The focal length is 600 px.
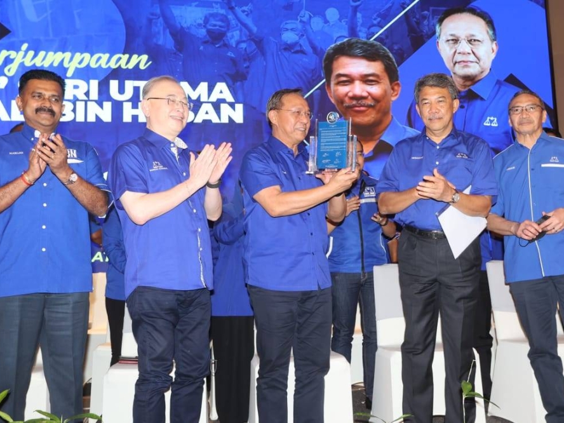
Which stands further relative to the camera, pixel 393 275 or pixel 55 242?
pixel 393 275

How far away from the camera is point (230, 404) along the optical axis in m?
3.61

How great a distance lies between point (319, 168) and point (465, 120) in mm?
3092

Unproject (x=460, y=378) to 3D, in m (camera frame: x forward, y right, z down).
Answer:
(3.04, 0.91, 0.86)

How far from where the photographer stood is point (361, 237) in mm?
4141

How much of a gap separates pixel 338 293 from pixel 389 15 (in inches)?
109

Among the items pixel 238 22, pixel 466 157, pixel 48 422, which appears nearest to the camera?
pixel 48 422

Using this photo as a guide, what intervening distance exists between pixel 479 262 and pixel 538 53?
11.2ft

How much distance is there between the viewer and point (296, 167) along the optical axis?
3100 mm

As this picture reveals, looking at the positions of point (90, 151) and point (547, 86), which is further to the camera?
point (547, 86)

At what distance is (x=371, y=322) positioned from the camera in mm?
4087

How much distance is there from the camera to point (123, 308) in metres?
3.74

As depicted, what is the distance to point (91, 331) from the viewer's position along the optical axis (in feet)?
14.7

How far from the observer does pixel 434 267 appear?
3.03m

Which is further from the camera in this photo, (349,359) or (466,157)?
(349,359)

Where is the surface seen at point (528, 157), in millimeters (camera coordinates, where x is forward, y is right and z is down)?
(3431, 1418, -313)

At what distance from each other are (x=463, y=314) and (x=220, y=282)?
145cm

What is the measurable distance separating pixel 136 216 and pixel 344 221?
1902 mm

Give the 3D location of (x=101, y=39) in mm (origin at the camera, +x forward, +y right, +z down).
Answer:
(5022, -1525, -1450)

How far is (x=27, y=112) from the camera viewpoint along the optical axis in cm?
281

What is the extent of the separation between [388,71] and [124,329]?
3.34 metres

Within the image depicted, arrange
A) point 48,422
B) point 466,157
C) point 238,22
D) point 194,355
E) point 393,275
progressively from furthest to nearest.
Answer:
point 238,22 → point 393,275 → point 466,157 → point 194,355 → point 48,422

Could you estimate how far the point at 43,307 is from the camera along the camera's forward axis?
2.76 metres
